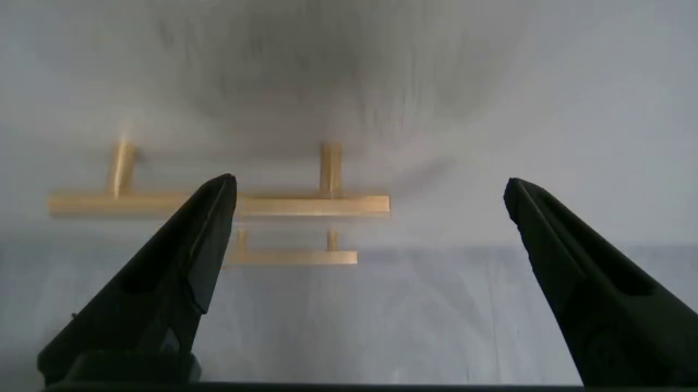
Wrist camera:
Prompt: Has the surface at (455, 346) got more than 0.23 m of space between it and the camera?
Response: yes

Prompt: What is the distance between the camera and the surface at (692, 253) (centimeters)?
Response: about 57.0 cm

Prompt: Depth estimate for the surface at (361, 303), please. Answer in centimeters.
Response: about 55.9 cm

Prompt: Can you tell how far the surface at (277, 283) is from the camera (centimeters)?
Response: about 56.8 cm

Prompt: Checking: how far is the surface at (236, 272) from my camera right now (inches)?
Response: about 22.5 in

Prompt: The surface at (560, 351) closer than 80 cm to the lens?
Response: yes

